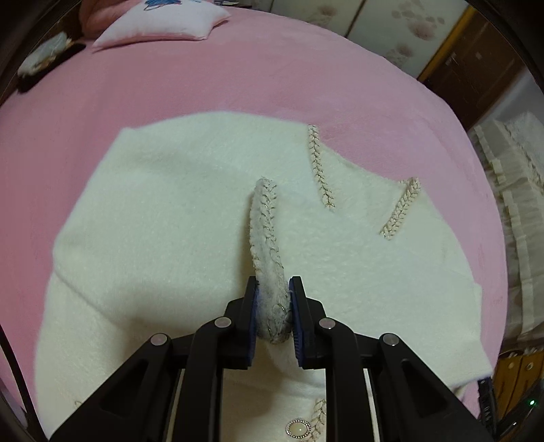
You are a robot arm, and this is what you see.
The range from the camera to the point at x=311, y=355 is 0.06m.
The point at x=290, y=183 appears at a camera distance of 0.17m.
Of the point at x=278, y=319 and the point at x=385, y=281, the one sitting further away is the point at x=385, y=281.
